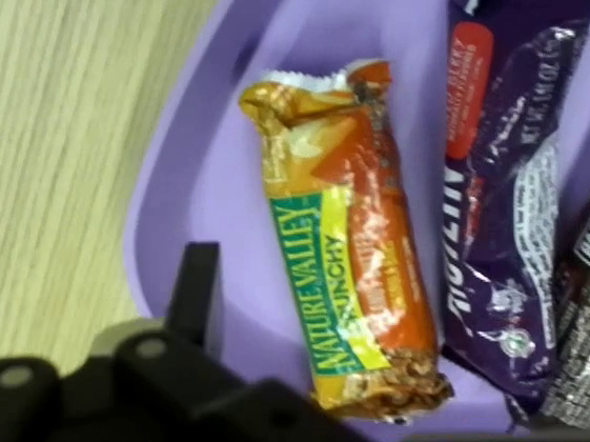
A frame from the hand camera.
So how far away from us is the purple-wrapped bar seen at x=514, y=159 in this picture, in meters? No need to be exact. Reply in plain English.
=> The purple-wrapped bar seen at x=514, y=159 sits 0.21 meters from the camera.
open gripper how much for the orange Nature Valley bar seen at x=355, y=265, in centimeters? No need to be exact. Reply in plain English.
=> The true width of the orange Nature Valley bar seen at x=355, y=265 is 4 centimeters.
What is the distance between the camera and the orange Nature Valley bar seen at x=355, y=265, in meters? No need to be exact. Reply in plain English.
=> From the lens, the orange Nature Valley bar seen at x=355, y=265 is about 0.23 meters away.
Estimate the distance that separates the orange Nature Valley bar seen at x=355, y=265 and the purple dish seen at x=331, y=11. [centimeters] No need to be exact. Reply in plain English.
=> The straight-line distance between the orange Nature Valley bar seen at x=355, y=265 and the purple dish seen at x=331, y=11 is 8 centimeters.
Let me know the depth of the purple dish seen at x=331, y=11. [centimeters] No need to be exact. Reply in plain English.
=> In this image, the depth of the purple dish seen at x=331, y=11 is roughly 23 centimeters.
